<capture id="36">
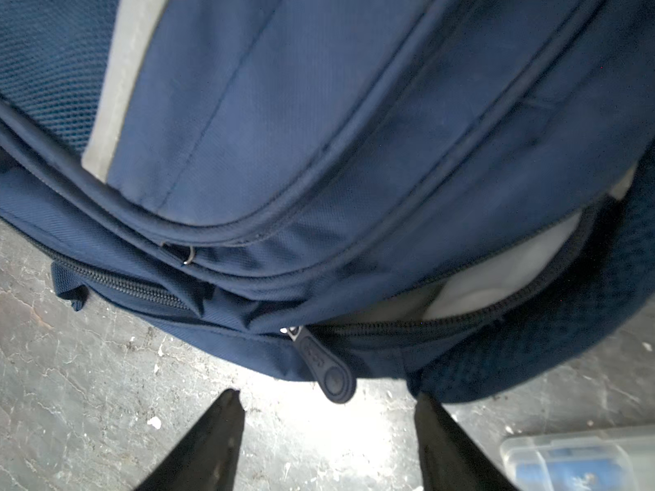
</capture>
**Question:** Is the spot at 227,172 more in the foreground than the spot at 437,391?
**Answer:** yes

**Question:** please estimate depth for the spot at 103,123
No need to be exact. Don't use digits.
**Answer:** eighty-seven millimetres

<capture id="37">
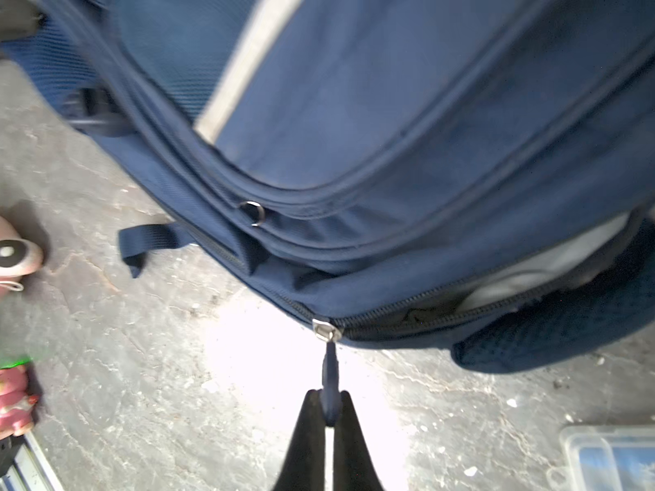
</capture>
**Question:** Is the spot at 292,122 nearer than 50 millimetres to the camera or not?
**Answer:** no

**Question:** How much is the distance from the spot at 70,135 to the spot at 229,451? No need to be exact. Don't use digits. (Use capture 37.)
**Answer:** three hundred forty-two millimetres

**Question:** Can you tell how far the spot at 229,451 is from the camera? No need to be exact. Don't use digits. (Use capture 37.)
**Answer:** two hundred fifteen millimetres

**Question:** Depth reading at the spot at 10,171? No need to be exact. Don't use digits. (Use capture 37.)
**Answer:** three hundred thirty-six millimetres

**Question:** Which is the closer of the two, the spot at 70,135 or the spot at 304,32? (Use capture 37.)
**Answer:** the spot at 304,32

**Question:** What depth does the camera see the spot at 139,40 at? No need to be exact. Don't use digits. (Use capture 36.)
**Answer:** seventy-seven millimetres

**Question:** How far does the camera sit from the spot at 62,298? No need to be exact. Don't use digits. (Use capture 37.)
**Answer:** two hundred ninety-one millimetres

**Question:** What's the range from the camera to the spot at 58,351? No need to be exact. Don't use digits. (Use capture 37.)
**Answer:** two hundred eighty-nine millimetres

